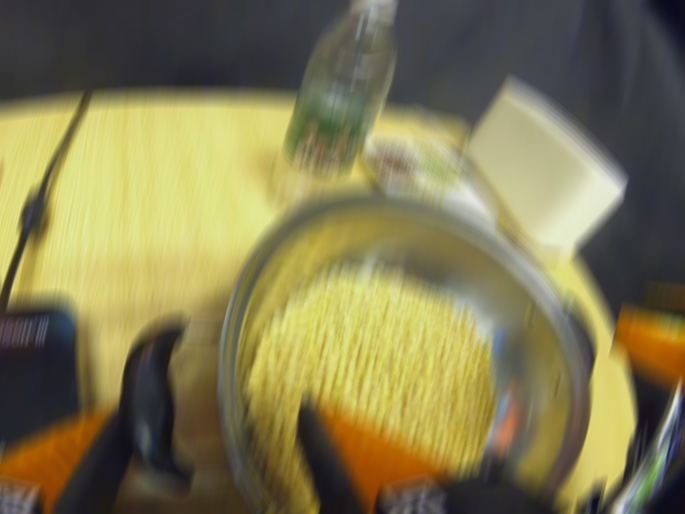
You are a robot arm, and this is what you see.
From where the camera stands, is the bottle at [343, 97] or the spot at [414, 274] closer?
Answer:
I'd say the bottle at [343, 97].
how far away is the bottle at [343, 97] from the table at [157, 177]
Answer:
Roughly 15.3 centimetres.
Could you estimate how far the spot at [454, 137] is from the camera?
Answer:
Somewhere near 55.4 centimetres.
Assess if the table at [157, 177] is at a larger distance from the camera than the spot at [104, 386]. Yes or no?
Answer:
Yes.
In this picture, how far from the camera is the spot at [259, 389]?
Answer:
The depth is 16.0 centimetres.
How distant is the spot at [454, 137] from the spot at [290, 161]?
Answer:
About 41.8 centimetres apart.
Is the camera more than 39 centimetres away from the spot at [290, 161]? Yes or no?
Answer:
No.
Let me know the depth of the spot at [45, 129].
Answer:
About 22.1 centimetres.
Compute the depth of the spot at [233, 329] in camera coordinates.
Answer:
Somewhere near 12.6 centimetres.
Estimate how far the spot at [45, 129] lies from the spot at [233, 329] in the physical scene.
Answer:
Roughly 29.6 centimetres.
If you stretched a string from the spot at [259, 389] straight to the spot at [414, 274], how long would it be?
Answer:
approx 14.6 centimetres
